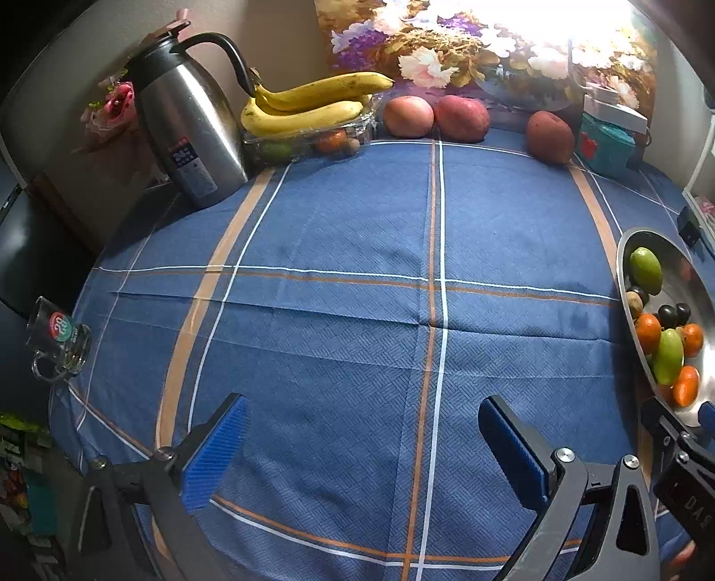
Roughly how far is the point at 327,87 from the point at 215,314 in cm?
32.0

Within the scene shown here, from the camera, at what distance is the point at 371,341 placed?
20.5cm

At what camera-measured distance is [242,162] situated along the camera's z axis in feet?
1.057

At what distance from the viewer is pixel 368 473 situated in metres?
0.162

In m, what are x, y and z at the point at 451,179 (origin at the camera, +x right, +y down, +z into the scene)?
(0.103, -0.155, 0.277)

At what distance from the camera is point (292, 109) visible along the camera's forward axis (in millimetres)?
303

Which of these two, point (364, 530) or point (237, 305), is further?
point (237, 305)

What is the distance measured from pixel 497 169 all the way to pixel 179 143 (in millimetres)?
405

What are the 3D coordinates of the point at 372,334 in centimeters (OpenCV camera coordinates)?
(0.8, 1.5, 20.8)

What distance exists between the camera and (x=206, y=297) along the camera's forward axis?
9.94 inches

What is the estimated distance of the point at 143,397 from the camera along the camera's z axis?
0.689ft

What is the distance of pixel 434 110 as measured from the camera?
0.303m

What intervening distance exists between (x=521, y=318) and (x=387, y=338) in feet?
0.364

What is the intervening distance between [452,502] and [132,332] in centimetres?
37.5

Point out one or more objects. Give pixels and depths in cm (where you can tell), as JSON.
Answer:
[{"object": "steel thermos jug", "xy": [188, 134], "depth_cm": 23.8}, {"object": "glass mug", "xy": [58, 344]}]

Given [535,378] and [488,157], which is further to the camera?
[488,157]

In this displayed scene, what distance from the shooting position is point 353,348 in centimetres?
20.5
